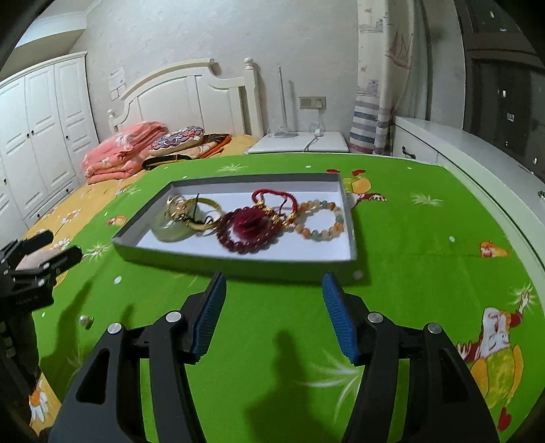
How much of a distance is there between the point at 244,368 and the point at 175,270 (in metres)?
0.135

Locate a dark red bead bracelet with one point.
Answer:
(250, 229)

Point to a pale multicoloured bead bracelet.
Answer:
[320,219]

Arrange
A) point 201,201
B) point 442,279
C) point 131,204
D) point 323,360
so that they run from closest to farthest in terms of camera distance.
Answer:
point 323,360
point 442,279
point 201,201
point 131,204

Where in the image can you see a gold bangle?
(204,213)

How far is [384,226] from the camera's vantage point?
9.20 inches

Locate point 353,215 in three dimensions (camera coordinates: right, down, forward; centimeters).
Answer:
(10.3, -1.2, 26.0)

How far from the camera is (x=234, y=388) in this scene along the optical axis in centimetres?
11.5

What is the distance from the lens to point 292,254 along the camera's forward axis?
8.47 inches

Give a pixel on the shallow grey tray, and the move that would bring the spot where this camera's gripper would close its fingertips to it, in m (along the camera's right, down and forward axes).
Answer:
[235,263], offset (-0.035, -0.003, 0.051)

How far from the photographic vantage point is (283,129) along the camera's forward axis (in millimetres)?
1323

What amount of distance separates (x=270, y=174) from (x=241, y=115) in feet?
3.977

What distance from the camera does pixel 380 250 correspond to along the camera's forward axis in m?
0.205

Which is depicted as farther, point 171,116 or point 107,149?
point 171,116

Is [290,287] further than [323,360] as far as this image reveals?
Yes

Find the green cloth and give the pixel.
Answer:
[425, 272]

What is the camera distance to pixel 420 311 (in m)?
0.140

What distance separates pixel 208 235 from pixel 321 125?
1283 mm

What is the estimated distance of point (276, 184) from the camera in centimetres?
31.6

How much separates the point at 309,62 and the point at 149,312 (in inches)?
56.64

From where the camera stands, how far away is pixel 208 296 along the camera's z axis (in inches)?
3.62

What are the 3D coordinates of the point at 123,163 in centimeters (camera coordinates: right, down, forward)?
(-102.0, -41.4, 110.6)
